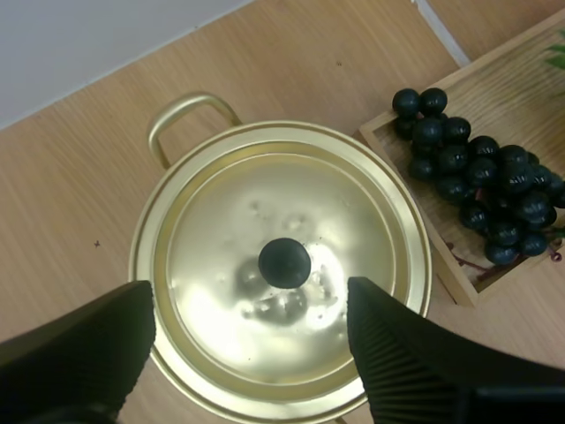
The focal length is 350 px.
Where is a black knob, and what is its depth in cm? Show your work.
Location: (285, 264)
Edges: (259, 263), (310, 263)
Span in the image = 310 − 259 = 51 px
Real span ≈ 2.6 cm
Depth = focal length × real span / span in the image = 350 × 2.6 / 51 = 17.8 cm
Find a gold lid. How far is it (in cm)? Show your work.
Location: (256, 351)
Edges: (190, 396), (362, 146)
Span in the image = √((362 − 190)² + (396 − 146)²) = 303 px
Real span ≈ 17.1 cm
Depth = focal length × real span / span in the image = 350 × 17.1 / 303 = 19.8 cm
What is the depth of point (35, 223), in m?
0.258
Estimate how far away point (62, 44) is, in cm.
27.5
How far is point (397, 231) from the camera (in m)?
0.207
